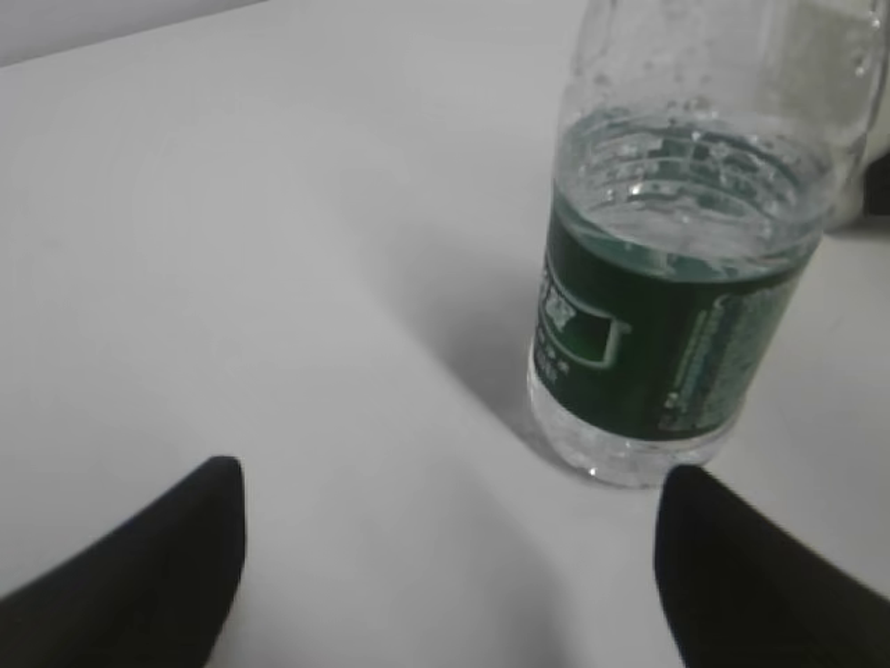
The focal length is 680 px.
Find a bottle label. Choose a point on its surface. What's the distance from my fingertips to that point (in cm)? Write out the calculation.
Where the fingertips would meet: at (457, 491), depth ≈ 12.0 cm
Bottle label: at (647, 355), depth ≈ 14.6 cm
Forward = object depth - fingertip depth = 14.6 - 12.0 = 2.6 cm
Right of the fingertips ≈ 4.1 cm
Down from the fingertips ≈ -2.2 cm
Distance = sqrt(forward^2 + right^2 + down^2) = sqrt(2.6^2 + 4.1^2 + (-2.2)^2) = 5.3 cm
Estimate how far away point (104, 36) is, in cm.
42.9
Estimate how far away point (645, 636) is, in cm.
15.7
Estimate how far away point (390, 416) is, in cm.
20.2
